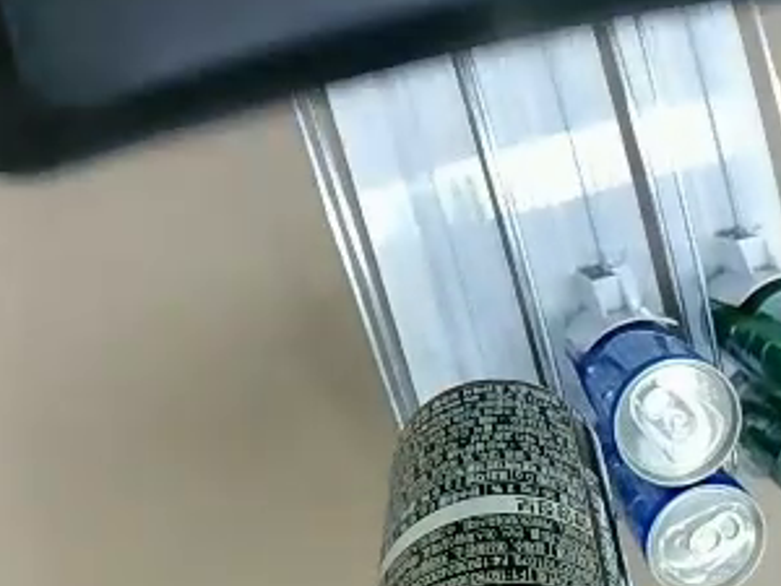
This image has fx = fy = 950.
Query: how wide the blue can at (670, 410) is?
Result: 4.8 cm
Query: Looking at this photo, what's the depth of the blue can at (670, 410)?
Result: 35.9 cm
